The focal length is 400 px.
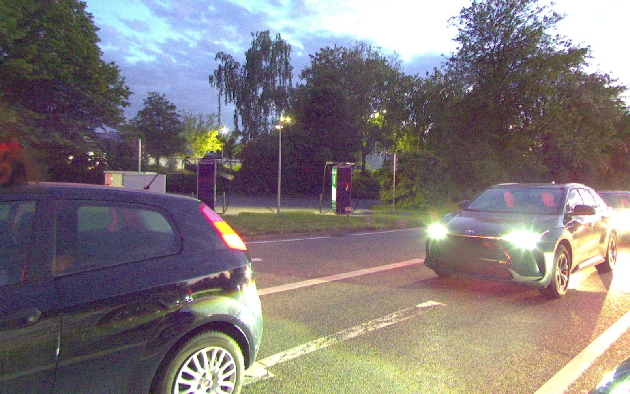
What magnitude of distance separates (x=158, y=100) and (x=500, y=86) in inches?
1359

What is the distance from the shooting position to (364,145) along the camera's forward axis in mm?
45401

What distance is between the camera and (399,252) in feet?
31.1

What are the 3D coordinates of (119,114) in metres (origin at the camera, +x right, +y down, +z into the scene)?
(-11.67, -4.75, 23.21)

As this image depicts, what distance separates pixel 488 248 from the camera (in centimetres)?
584

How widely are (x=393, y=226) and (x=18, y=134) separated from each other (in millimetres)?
19041

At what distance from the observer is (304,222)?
46.4ft

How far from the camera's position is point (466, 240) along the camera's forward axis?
19.7ft

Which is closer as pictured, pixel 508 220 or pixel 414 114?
pixel 508 220

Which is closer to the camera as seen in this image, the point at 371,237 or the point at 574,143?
the point at 371,237

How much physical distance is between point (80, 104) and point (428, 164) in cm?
2010

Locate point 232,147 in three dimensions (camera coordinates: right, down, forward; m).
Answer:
(-11.62, -6.67, 55.46)

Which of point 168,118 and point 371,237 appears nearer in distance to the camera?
point 371,237

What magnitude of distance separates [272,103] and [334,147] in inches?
333

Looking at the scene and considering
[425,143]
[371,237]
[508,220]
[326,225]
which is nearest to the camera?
[508,220]

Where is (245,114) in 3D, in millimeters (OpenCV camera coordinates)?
(-5915, -6769, 33957)

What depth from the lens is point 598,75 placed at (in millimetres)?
37370

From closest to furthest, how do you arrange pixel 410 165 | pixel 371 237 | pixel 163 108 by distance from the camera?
pixel 371 237 → pixel 410 165 → pixel 163 108

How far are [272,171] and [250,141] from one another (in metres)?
4.05

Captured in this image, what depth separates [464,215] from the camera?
6.68 metres

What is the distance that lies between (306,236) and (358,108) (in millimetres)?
29019

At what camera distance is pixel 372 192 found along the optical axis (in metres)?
40.5

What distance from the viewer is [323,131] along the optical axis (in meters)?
37.5
